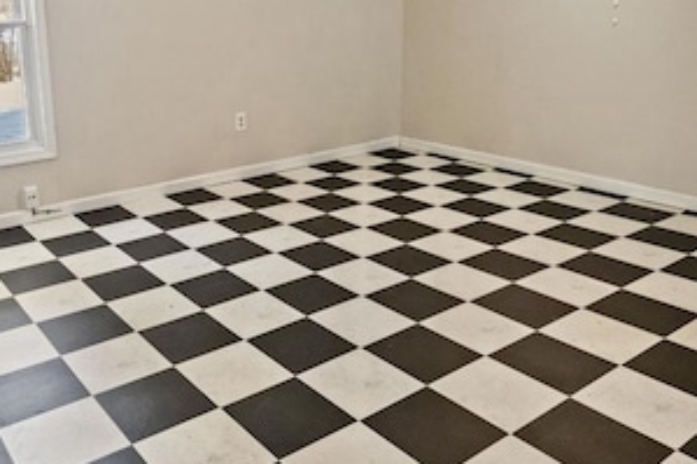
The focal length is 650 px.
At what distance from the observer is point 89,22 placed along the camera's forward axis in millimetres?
3395

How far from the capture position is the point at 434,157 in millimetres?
5174

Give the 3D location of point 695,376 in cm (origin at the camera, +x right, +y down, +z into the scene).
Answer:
(108, 44, 244)

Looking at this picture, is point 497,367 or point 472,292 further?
point 472,292

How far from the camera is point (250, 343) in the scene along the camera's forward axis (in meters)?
2.43

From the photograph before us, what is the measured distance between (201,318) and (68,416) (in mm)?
706

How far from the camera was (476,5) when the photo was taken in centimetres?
464

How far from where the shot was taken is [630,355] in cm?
254

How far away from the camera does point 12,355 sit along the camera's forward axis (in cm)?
225

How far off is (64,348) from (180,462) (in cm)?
77

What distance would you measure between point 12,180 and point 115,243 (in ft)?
2.43

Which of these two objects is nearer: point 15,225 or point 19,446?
point 19,446

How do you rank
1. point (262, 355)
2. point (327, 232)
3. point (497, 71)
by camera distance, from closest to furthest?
point (262, 355), point (327, 232), point (497, 71)

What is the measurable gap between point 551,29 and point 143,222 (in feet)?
9.32

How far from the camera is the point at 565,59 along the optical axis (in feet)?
14.2

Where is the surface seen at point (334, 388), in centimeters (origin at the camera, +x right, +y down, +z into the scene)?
(-6, 49, 221)

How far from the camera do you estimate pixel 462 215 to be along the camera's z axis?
388cm

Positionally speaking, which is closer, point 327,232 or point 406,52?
point 327,232

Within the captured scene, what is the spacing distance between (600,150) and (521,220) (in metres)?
0.89

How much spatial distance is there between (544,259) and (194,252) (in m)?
1.65

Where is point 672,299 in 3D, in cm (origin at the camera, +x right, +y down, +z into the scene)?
(127, 24, 299)

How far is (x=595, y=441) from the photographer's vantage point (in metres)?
2.08

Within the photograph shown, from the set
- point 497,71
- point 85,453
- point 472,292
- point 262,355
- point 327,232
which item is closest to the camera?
point 85,453
